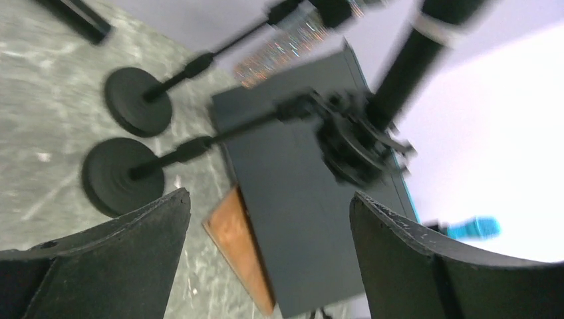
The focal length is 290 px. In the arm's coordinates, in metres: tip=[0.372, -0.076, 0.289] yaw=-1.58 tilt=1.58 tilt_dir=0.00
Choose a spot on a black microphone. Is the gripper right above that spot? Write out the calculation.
Black microphone: pixel (443, 14)
Where the gripper would land: (41, 282)
Gap right in the image ≈ 0.029 m
Gap up in the image ≈ 0.113 m
Image right, in the arm's axes = (cos(yaw), sin(yaw)) = (cos(-1.58), sin(-1.58)) = (-0.009, -1.000)
Image up, in the arm's axes = (-sin(yaw), cos(yaw)) = (1.000, -0.009)
Move = gap right · image right + gap up · image up = 0.029 · (-0.009, -1.000) + 0.113 · (1.000, -0.009) = (0.113, -0.030) m
Goal = tip + move = (0.372, -0.076) + (0.113, -0.030) = (0.485, -0.106) m
Distance to move = √(0.113² + (-0.030)²) = 0.117 m
Lined up (within 0.02 m)? 0.117 ≥ 0.02, so no
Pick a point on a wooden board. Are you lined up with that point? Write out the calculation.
Wooden board: pixel (228, 227)
Where the gripper would land: (41, 282)
Gap right in the image ≈ 0.223 m
Gap up in the image ≈ 0.147 m
Image right, in the arm's axes = (cos(yaw), sin(yaw)) = (cos(-1.58), sin(-1.58)) = (-0.009, -1.000)
Image up, in the arm's axes = (-sin(yaw), cos(yaw)) = (1.000, -0.009)
Move = gap right · image right + gap up · image up = 0.223 · (-0.009, -1.000) + 0.147 · (1.000, -0.009) = (0.145, -0.224) m
Goal = tip + move = (0.372, -0.076) + (0.145, -0.224) = (0.517, -0.300) m
Distance to move = √(0.145² + (-0.224)²) = 0.267 m
Lined up (within 0.02 m)? 0.267 ≥ 0.02, so no
